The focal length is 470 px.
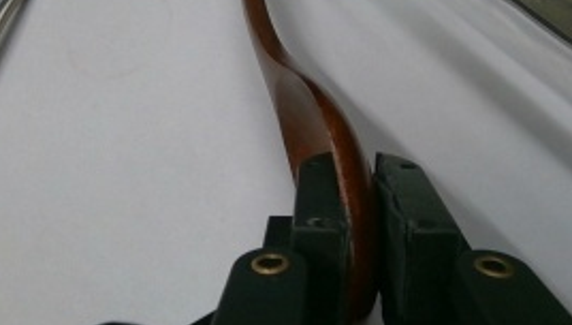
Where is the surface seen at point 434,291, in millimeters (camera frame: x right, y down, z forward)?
(23, 20, 71)

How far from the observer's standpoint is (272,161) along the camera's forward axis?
0.438ft

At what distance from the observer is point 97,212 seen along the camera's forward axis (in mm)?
139

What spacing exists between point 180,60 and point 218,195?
51 millimetres

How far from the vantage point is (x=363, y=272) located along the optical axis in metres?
0.08

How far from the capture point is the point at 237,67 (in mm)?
149

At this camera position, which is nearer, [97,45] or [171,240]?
[171,240]

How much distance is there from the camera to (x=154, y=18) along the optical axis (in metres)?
0.17

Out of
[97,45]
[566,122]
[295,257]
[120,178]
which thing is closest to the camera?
[295,257]

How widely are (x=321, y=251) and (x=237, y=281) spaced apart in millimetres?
14

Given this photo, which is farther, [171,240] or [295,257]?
[171,240]

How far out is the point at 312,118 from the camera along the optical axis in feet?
0.32

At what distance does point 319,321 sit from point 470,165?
68 millimetres

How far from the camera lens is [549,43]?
0.13m

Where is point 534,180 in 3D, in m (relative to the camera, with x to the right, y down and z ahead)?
(0.064, 0.005, 0.116)

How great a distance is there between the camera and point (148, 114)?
14.9cm

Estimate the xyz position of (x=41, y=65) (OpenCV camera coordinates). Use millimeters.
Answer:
(-87, -35, 168)

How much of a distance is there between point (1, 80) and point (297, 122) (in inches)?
4.80

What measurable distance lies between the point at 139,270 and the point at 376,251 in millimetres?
74

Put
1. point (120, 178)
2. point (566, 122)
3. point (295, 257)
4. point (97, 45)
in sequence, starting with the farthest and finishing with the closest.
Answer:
point (97, 45), point (120, 178), point (566, 122), point (295, 257)

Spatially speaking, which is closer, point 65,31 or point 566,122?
point 566,122

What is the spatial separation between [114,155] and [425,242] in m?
0.11

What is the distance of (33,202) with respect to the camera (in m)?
0.14
